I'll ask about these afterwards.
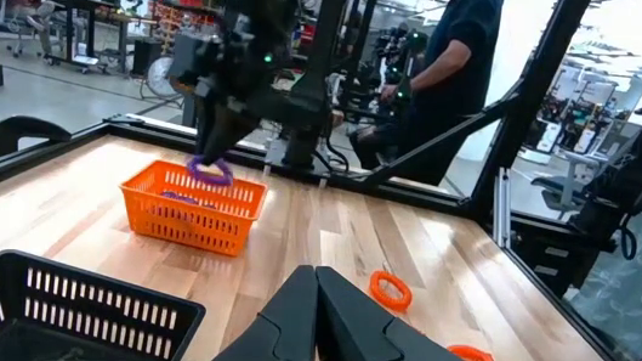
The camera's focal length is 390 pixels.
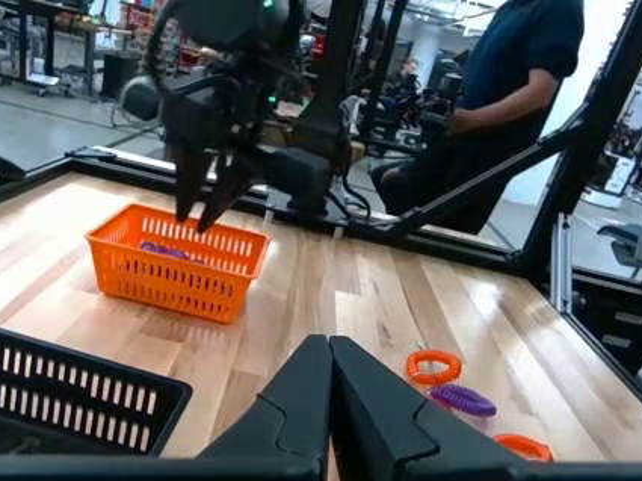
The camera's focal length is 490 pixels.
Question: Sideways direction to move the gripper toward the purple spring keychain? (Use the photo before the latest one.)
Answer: Left

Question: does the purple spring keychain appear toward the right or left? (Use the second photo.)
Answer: Right

